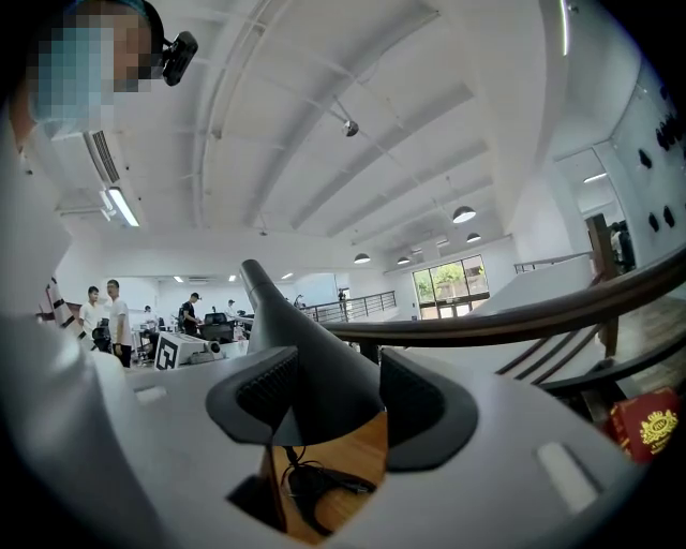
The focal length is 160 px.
measured depth of point column 315, row 160 ... 3.18 m
range to point column 203, row 254 ... 4.05 m
depth of point column 366, row 195 ... 4.69 m
estimated depth of point column 340, row 156 ... 3.21 m
sensor-to-point column 313, row 129 distance ... 2.24 m
point column 294, row 194 depth estimate ... 4.15 m
depth at point column 259, row 134 ... 2.22 m
